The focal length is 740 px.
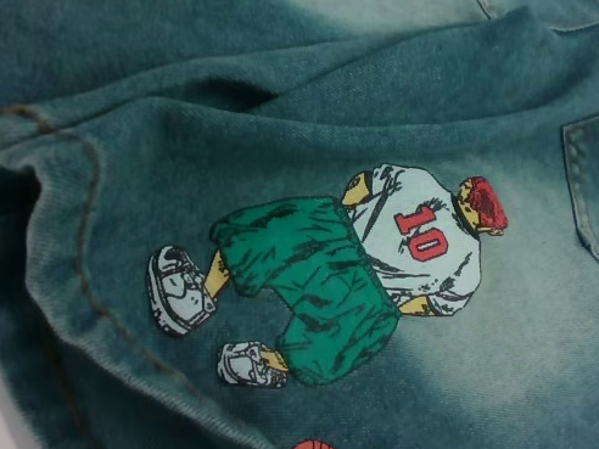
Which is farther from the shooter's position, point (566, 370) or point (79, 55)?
point (566, 370)

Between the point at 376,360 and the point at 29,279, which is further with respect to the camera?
the point at 376,360

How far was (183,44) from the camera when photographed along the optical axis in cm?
24.5

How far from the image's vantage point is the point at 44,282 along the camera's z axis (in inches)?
6.95

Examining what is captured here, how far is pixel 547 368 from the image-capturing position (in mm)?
286

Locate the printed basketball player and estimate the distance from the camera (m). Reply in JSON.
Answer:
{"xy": [360, 264], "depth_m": 0.251}

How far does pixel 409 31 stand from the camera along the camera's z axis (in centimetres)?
31.9

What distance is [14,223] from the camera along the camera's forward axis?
0.182m

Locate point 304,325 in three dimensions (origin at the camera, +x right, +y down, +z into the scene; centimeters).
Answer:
(0.2, 3.1, 22.8)

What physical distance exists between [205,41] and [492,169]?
0.137 metres

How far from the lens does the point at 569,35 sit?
35.9cm

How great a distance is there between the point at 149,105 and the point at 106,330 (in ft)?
0.203

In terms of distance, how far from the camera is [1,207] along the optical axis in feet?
0.589

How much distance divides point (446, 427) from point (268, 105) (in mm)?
120

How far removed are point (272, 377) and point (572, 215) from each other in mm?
186

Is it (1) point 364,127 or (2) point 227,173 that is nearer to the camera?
(2) point 227,173

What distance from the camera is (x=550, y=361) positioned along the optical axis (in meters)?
0.290

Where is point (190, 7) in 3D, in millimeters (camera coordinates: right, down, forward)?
(-37, -74, 253)
